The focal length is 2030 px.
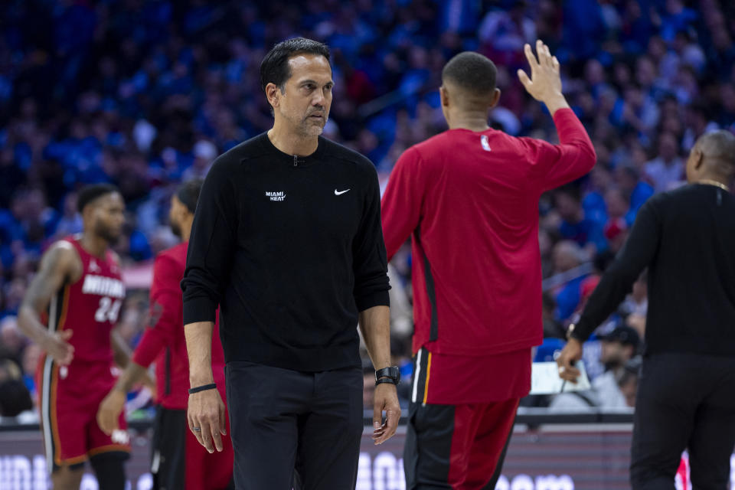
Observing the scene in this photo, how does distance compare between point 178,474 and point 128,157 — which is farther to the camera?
point 128,157

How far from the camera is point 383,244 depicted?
297 inches

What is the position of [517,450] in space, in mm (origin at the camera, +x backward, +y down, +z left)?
(-13523, 1371, -998)

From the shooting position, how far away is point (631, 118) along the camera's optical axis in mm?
24266

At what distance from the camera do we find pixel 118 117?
34344 millimetres

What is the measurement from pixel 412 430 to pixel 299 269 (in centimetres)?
234

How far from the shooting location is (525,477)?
44.0 ft

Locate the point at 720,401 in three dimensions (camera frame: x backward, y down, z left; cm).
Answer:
(-961, 74, -167)

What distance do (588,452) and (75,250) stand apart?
3598mm

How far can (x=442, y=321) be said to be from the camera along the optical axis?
9.04m

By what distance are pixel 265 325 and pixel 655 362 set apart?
3384 millimetres

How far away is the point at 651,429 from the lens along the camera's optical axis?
9.60m

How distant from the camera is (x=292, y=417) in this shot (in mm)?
6855

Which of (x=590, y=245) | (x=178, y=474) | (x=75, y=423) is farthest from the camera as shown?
(x=590, y=245)

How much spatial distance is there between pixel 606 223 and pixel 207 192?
14571 millimetres

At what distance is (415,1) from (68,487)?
20.6 meters

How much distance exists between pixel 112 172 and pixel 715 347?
22581mm

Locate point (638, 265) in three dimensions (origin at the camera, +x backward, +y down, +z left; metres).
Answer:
(-9.85, 0.10, -1.31)

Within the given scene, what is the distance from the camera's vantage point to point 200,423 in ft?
21.6

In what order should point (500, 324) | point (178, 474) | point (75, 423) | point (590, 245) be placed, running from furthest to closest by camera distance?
point (590, 245) → point (75, 423) → point (178, 474) → point (500, 324)

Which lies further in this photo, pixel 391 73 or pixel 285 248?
pixel 391 73

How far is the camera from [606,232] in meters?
19.4

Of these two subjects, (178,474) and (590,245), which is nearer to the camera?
(178,474)
